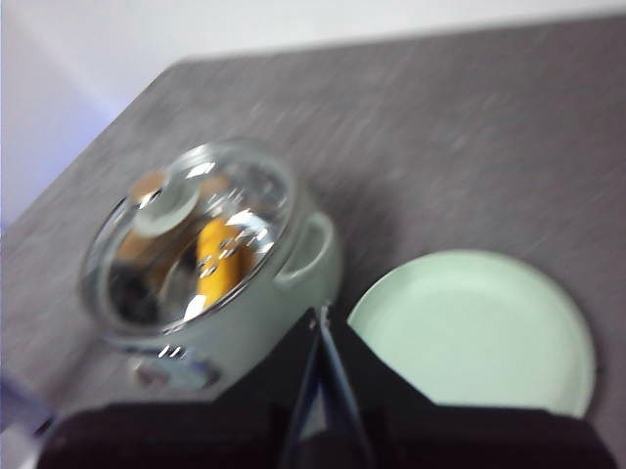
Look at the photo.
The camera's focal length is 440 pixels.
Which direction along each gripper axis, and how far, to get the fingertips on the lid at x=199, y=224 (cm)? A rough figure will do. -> left by 15 cm / down by 11 cm / forward by 38 cm
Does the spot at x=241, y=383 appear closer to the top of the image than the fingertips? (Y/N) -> N
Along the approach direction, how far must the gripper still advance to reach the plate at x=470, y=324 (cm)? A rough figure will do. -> 22 cm
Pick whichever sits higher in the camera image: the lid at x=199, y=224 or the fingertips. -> the lid at x=199, y=224
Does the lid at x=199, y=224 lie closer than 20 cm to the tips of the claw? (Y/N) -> N
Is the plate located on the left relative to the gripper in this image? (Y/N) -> N
